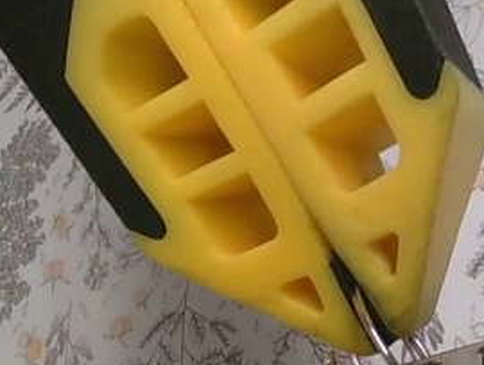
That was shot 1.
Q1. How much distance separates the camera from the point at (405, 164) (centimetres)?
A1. 8.7 cm

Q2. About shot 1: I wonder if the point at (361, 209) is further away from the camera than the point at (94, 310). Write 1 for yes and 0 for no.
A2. 0

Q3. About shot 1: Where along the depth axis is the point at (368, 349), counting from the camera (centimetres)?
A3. 9.8 cm

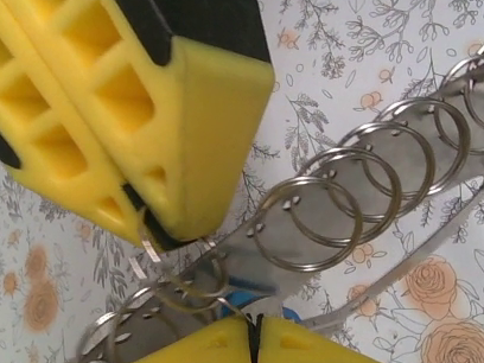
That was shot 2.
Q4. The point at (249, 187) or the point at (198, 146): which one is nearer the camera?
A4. The point at (198, 146)

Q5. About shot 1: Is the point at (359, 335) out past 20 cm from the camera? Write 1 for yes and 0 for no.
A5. 0

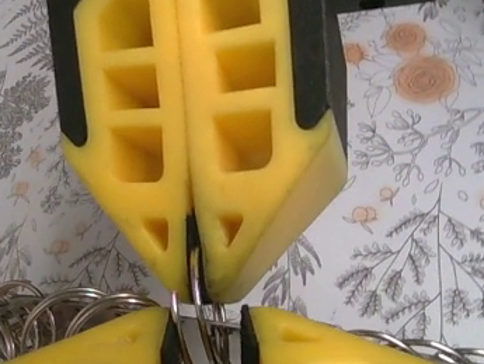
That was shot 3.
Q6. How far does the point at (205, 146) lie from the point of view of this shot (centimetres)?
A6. 9.4 cm

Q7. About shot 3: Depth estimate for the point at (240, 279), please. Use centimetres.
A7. 9.9 cm

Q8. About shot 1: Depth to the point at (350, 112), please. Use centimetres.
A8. 8.9 cm

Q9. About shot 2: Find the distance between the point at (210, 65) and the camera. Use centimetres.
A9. 7.9 cm

